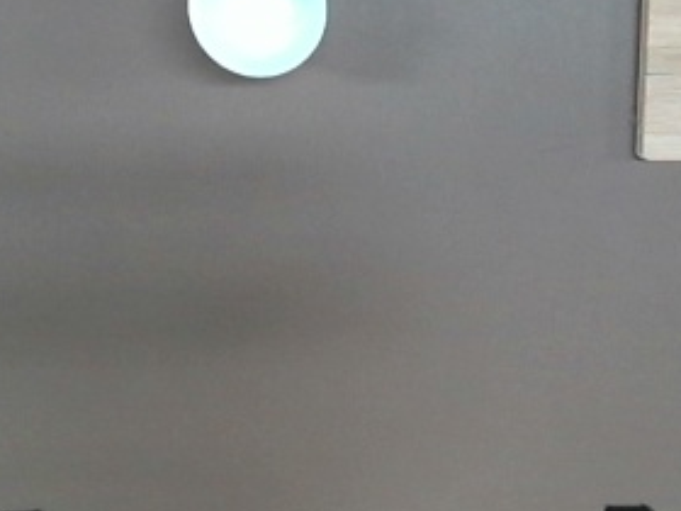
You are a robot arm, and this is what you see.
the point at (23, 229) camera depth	63cm
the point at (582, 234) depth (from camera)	62cm
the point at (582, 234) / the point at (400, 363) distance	15cm
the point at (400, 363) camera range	64cm
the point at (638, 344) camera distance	63cm
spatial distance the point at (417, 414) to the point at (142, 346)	19cm
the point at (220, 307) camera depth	63cm
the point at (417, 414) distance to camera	65cm
